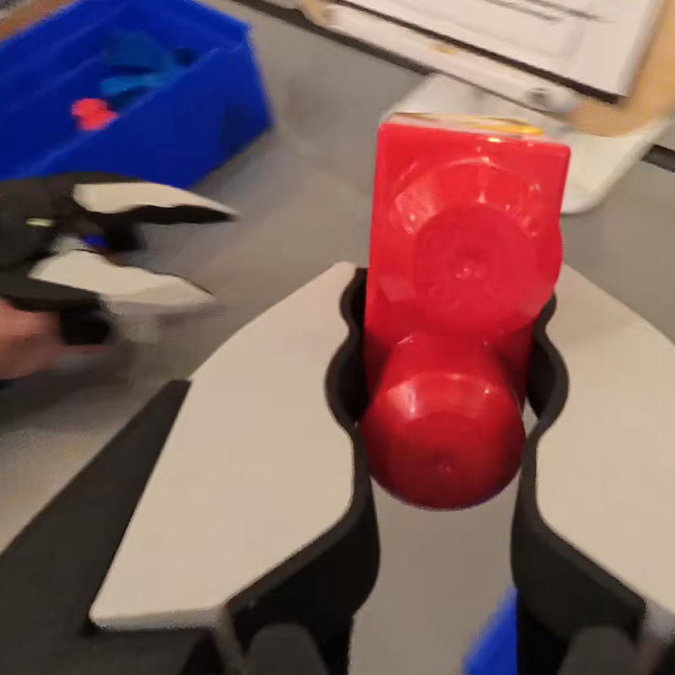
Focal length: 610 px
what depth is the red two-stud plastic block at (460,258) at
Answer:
8.4 cm
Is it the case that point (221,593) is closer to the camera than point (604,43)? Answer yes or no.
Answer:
yes
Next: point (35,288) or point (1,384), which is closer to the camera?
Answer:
point (35,288)
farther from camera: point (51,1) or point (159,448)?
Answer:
point (51,1)
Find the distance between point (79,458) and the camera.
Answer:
47.3 cm
